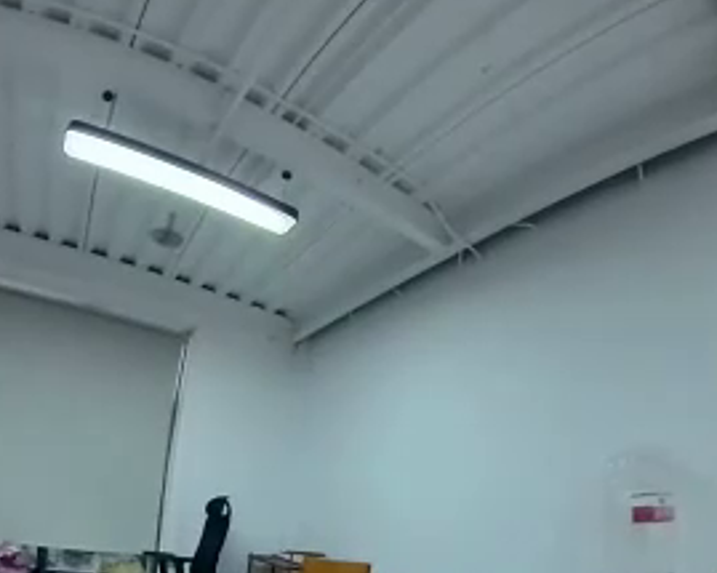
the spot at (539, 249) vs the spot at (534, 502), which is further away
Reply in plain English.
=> The spot at (539, 249) lies farther out.
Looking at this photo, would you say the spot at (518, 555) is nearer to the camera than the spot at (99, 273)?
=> yes
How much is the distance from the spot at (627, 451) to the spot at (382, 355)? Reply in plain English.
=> Approximately 1.96 m.
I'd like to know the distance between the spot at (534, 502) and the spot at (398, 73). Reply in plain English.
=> Looks like 2.14 m.
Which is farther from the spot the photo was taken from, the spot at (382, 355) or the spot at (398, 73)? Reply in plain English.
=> The more distant is the spot at (382, 355).
